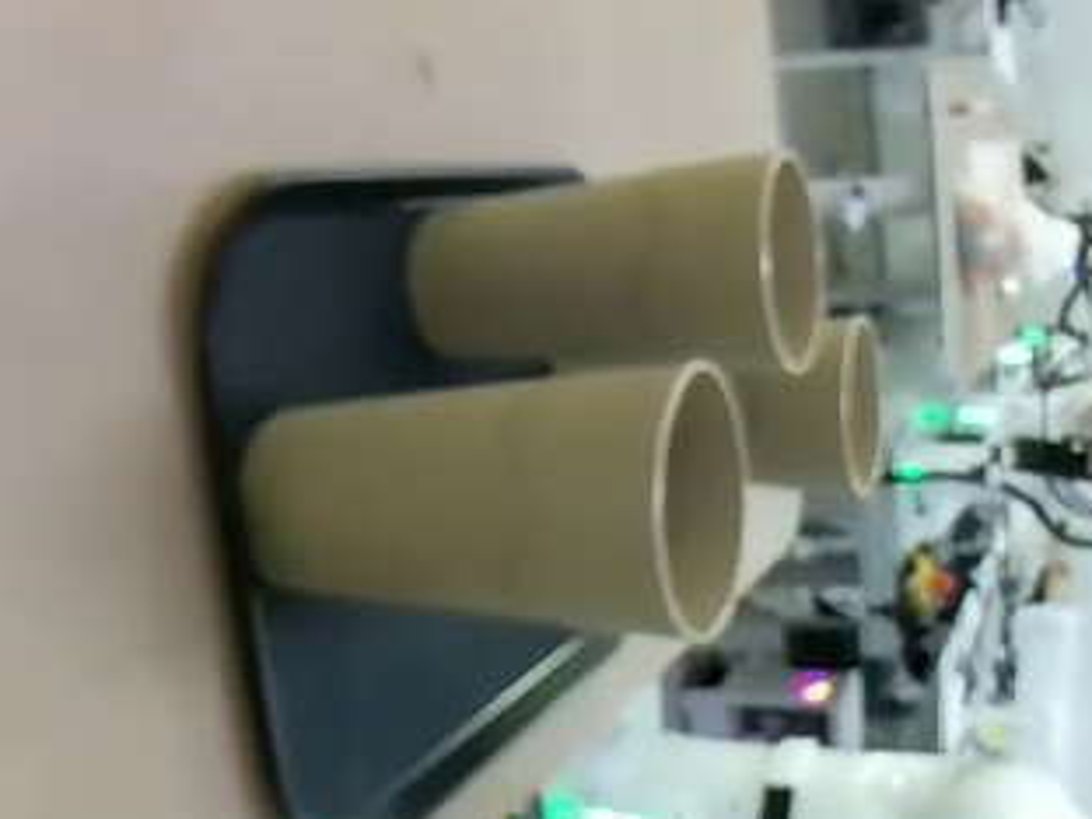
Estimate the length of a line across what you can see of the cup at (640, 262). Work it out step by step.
Physical size ≈ 17.2 cm
Edge pixels: (411, 262), (824, 262)
Size in the image = 824 − 411 = 413 px
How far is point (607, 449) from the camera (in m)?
0.364
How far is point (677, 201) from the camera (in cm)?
46.3
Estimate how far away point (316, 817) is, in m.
0.474
